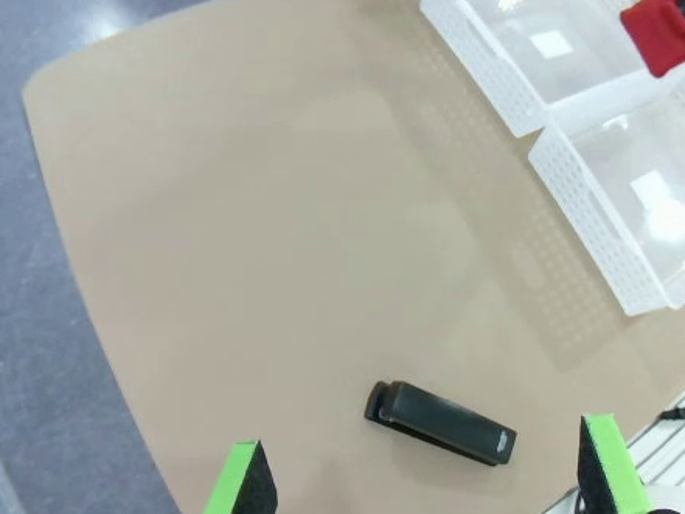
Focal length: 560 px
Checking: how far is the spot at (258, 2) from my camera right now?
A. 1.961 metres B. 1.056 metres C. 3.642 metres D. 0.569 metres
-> D
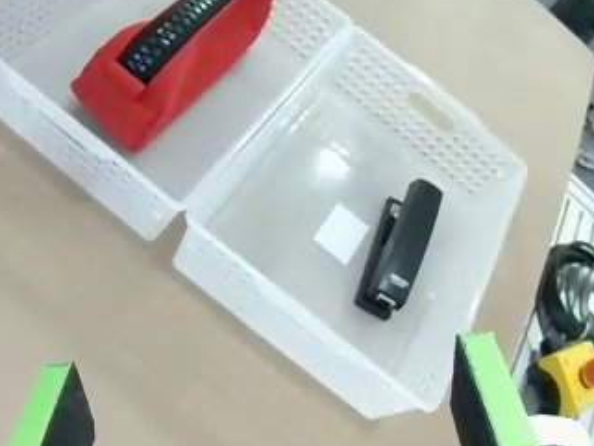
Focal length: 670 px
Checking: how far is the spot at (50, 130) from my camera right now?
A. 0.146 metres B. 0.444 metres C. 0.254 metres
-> B
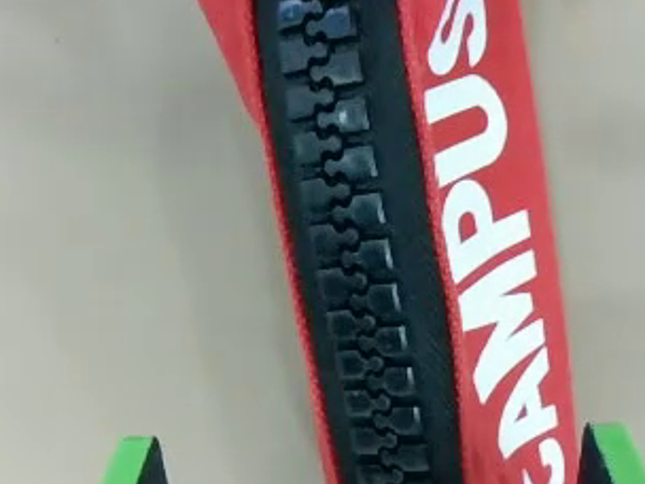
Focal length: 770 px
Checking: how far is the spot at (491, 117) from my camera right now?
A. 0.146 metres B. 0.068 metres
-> A
